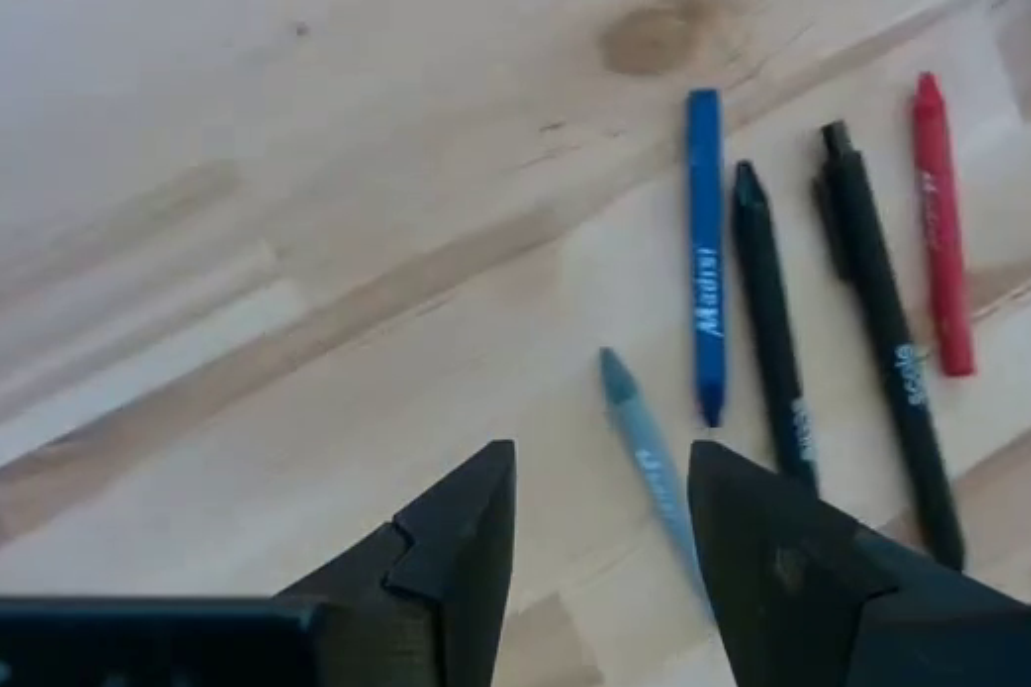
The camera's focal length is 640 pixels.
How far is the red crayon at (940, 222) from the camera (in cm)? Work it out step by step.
True size ≈ 9.0 cm
Endpoints: (924, 74), (957, 377)
Size in the image = √((957 − 924)² + (377 − 74)²) = 305 px
Distance from the camera = focal length × true size / size in the image = 640 × 9.0 / 305 = 18.9 cm
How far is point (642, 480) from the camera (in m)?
0.178
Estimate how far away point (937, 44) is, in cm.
18.6
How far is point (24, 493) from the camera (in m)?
0.144
